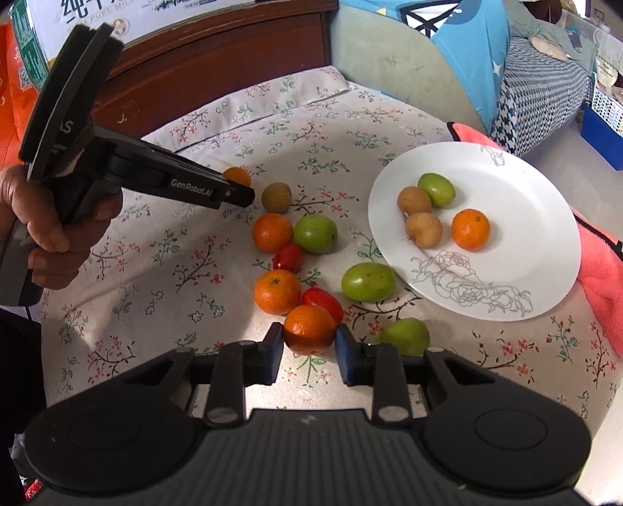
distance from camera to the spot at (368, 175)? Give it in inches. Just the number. 11.2
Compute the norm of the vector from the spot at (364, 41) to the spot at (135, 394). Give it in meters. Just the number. 0.532
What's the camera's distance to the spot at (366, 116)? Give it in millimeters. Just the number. 368
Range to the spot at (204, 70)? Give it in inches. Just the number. 13.3
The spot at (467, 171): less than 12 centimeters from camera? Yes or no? no
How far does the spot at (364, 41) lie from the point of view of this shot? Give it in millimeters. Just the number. 375
